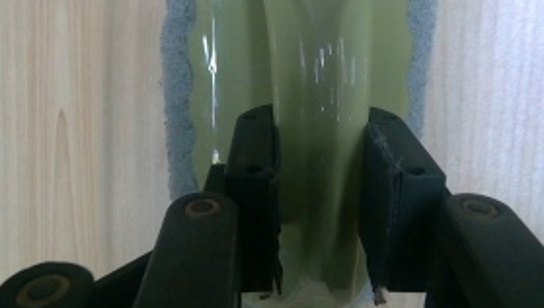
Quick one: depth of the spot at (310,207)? Around 9.5 cm.
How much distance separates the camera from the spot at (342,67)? Around 8.7 cm.
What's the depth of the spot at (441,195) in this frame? Around 7.6 cm.
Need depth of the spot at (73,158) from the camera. Around 22.6 cm.
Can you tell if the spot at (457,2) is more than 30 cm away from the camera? No.
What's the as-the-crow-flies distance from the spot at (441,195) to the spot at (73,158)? Around 20.3 cm.
